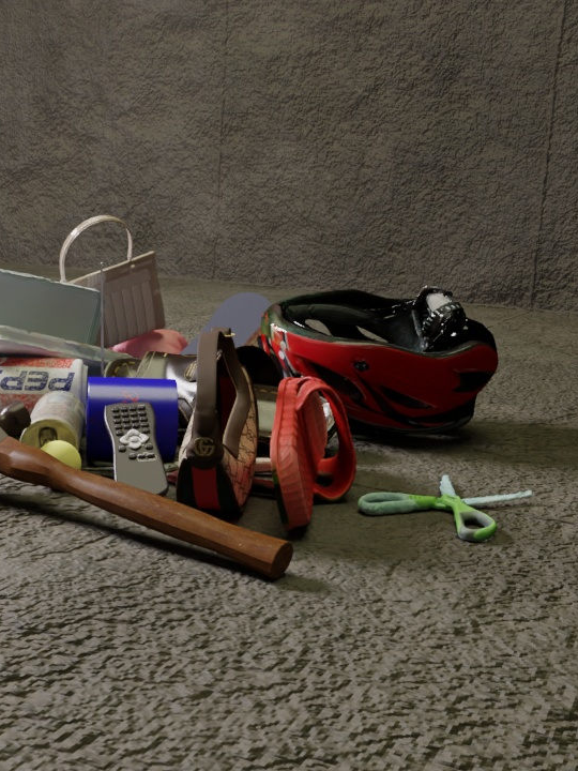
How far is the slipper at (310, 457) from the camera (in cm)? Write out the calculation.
Edges: (282, 379), (307, 525)
Physical size parallel to the image plane ≈ 12.7 cm
Apparent size = √((307 - 282)² + (525 - 379)²) = 148 px
Focal length ≈ 980 px
Depth = focal length × physical size / apparent size = 980 × 12.7 / 148 = 84.1 cm
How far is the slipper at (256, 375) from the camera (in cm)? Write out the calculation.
Edges: (114, 374), (347, 428)
Physical size parallel to the image plane ≈ 25.0 cm
Apparent size = √((347 - 114)² + (428 - 374)²) = 239 px
Depth = focal length × physical size / apparent size = 980 × 25.0 / 239 = 102.5 cm
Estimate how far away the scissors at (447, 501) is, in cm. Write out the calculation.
Edges: (357, 505), (532, 492)
Physical size parallel to the image plane ≈ 15.0 cm
Apparent size = √((532 - 357)² + (505 - 492)²) = 175 px
Depth = focal length × physical size / apparent size = 980 × 15.0 / 175 = 84.0 cm
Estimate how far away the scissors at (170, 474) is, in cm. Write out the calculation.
Edges: (86, 466), (273, 475)
Physical size parallel to the image plane ≈ 17.0 cm
Apparent size = √((273 - 86)² + (475 - 466)²) = 187 px
Depth = focal length × physical size / apparent size = 980 × 17.0 / 187 = 89.1 cm
